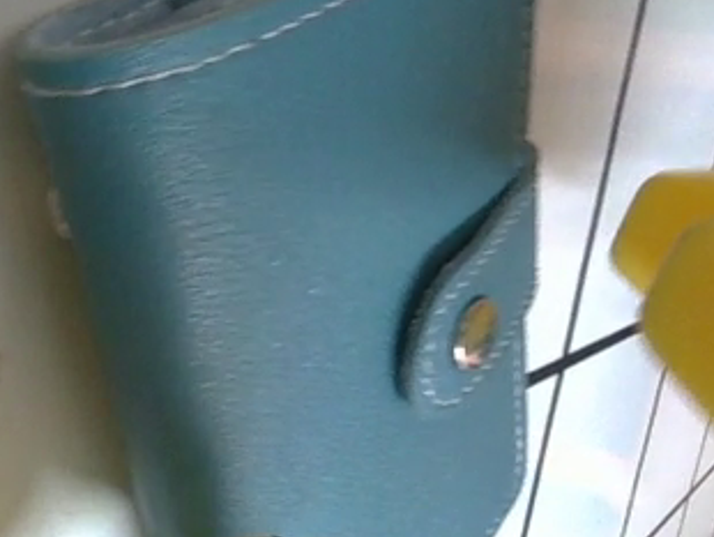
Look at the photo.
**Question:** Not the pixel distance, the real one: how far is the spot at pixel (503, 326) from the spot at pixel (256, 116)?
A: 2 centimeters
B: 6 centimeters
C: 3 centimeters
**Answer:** B: 6 centimeters

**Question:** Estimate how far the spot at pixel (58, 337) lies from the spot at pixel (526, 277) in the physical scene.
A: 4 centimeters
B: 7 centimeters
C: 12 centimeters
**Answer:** B: 7 centimeters

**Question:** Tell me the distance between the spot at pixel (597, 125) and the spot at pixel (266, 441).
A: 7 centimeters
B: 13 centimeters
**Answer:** B: 13 centimeters

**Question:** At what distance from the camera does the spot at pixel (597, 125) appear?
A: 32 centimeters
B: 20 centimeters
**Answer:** B: 20 centimeters

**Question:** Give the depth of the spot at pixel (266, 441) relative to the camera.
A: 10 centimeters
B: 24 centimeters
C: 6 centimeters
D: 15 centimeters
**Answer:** A: 10 centimeters

